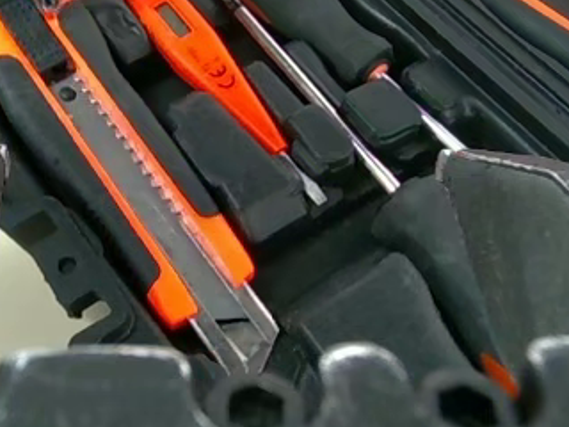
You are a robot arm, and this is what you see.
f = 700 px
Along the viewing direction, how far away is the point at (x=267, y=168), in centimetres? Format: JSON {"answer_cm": 19.9}
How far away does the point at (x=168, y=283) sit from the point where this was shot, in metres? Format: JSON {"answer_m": 0.182}
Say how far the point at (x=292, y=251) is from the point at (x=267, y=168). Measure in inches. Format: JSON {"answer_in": 1.0}
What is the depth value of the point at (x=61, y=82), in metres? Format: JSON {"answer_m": 0.205}
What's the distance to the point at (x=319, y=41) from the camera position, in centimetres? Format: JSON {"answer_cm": 22.7}
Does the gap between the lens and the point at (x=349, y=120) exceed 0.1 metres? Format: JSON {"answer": true}
